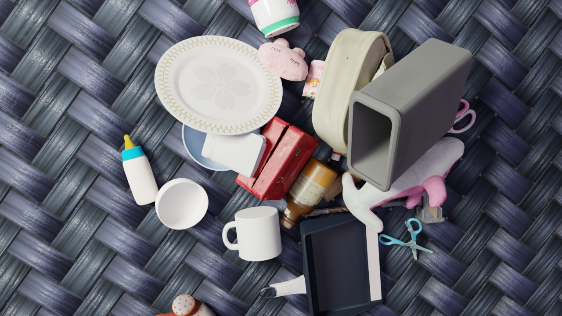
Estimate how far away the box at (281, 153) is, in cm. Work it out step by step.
Opposite edges: (297, 127), (256, 196)
Actual size across the view ≈ 16.2 cm
Apparent size = sqrt((297 - 256)^2 + (196 - 127)^2) = 80 px
Focal length ≈ 400 px
Distance = focal length * actual size / apparent size = 400 * 16.2 / 80 = 81.0 cm
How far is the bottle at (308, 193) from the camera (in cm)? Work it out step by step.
Opposite edges: (325, 164), (284, 226)
Actual size across the view ≈ 15.9 cm
Apparent size = sqrt((325 - 284)^2 + (226 - 164)^2) = 74 px
Distance = focal length * actual size / apparent size = 400 * 15.9 / 74 = 85.9 cm
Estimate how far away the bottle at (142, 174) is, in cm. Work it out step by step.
Opposite edges: (126, 134), (149, 203)
Actual size across the view ≈ 15.0 cm
Apparent size = sqrt((149 - 126)^2 + (203 - 134)^2) = 73 px
Distance = focal length * actual size / apparent size = 400 * 15.0 / 73 = 82.2 cm
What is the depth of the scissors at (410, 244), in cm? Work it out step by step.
Opposite edges: (379, 242), (421, 224)
Actual size across the view ≈ 10.5 cm
Apparent size = sqrt((421 - 379)^2 + (242 - 224)^2) = 46 px
Distance = focal length * actual size / apparent size = 400 * 10.5 / 46 = 91.3 cm
